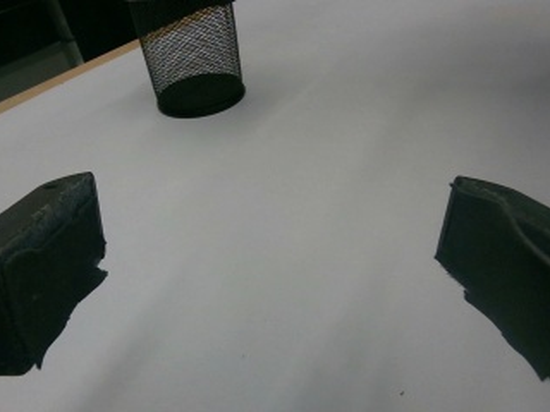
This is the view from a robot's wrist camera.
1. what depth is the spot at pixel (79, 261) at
8.1cm
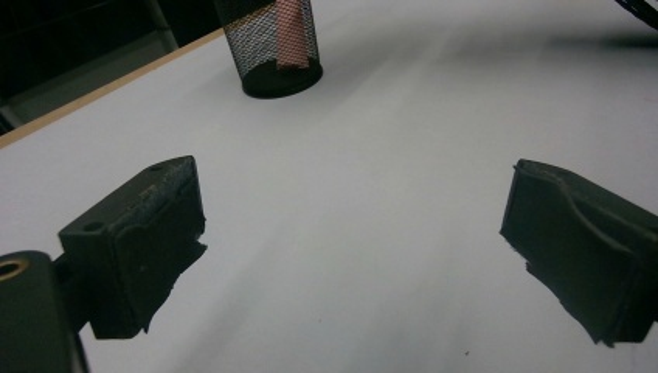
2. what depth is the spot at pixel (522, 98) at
25.8cm
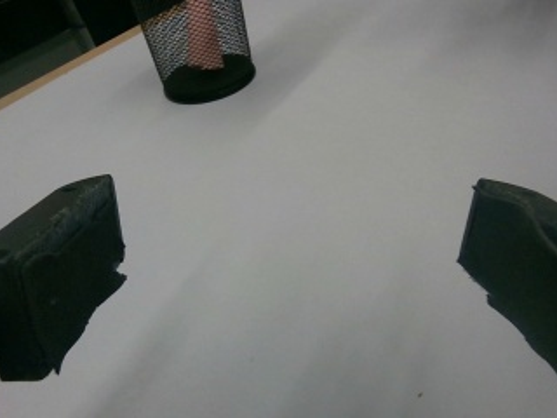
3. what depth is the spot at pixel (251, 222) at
20.2cm
